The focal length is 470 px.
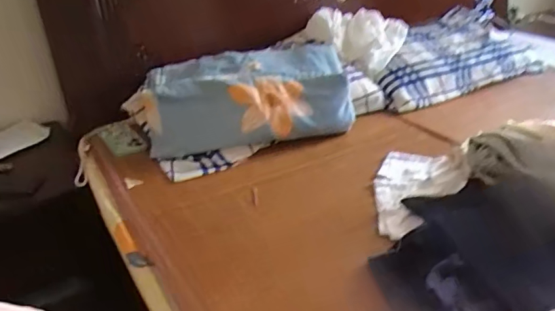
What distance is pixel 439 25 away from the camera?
1575mm

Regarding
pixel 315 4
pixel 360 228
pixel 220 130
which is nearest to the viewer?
pixel 360 228

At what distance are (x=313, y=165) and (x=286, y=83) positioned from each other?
198 mm

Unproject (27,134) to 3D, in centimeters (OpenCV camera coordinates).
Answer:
(-61.0, -5.0, 115.6)

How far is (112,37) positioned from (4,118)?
40.1 centimetres

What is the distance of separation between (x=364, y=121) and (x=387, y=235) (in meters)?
0.452

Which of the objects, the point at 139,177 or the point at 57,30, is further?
the point at 57,30

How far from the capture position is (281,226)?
0.864 meters

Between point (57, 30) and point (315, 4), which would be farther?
point (315, 4)

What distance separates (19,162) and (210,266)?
52.9 centimetres

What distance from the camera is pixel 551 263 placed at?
68.7 cm

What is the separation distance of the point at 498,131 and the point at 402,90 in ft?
1.354

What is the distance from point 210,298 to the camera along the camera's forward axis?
74.3 cm

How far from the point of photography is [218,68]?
3.701 ft

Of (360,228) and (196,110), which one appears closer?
(360,228)

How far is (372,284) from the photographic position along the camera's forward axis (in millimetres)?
701

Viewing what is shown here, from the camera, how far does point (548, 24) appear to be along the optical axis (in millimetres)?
2042

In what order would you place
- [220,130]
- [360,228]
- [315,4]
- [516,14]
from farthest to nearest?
1. [516,14]
2. [315,4]
3. [220,130]
4. [360,228]

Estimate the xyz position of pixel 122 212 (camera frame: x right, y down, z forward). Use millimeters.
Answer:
(-306, 113, 937)

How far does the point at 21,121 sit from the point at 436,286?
1.147m

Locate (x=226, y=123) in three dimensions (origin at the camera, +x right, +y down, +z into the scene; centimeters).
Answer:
(-11.6, -7.3, 107.2)

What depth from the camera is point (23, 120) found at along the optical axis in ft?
4.217

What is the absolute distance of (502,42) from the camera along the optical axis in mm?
1504
